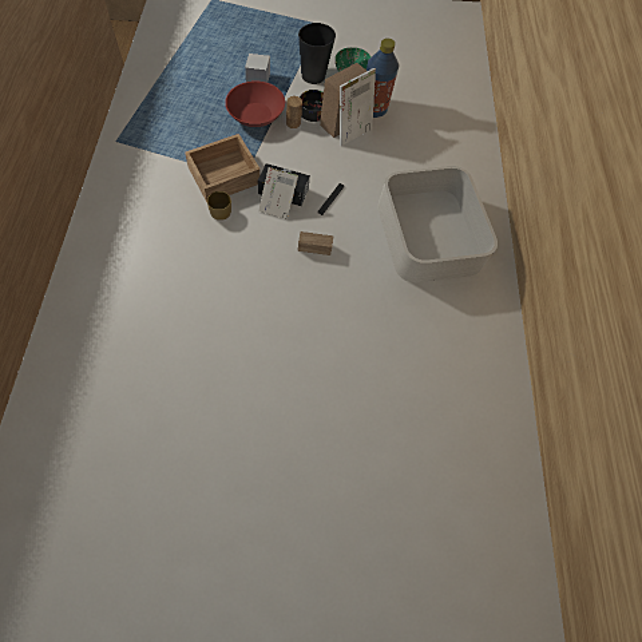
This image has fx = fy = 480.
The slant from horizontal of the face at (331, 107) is 89°.
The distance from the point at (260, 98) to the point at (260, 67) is 2.7in.
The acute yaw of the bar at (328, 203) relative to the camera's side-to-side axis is 59°.
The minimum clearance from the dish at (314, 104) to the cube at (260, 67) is 3.9in.
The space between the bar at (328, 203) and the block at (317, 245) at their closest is 2.7in.
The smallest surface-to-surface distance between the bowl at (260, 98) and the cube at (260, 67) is 1.0in.
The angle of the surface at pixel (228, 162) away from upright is 89°.
